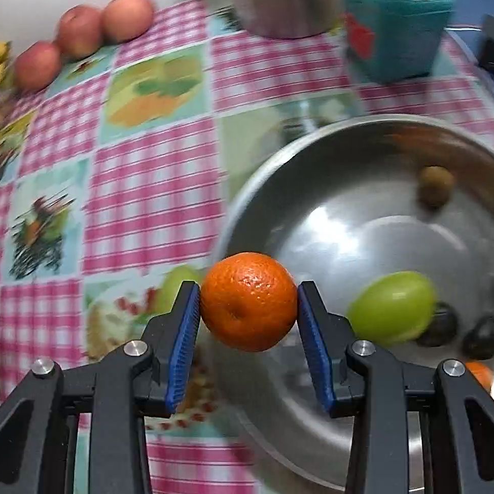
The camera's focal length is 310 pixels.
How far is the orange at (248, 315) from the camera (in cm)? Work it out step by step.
Real size ≈ 3.8 cm
Opposite edges: (248, 252), (248, 351)
Size in the image = 351 − 252 = 99 px
Distance = focal length × real size ÷ size in the image = 310 × 3.8 ÷ 99 = 11.9 cm
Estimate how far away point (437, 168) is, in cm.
17.6
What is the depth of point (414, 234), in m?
0.18
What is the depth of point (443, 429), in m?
0.05
